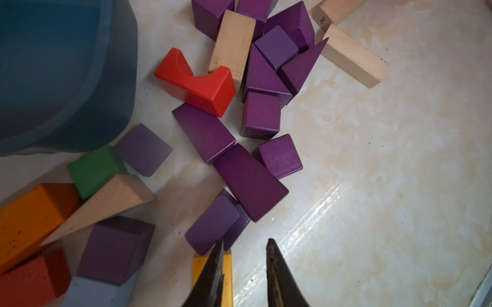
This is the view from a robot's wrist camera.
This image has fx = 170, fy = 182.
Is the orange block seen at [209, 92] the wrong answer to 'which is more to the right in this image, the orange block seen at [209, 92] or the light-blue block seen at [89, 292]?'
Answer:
no
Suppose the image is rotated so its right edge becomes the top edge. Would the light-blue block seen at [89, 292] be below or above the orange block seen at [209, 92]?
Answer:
below
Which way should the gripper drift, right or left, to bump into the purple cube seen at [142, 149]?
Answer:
left
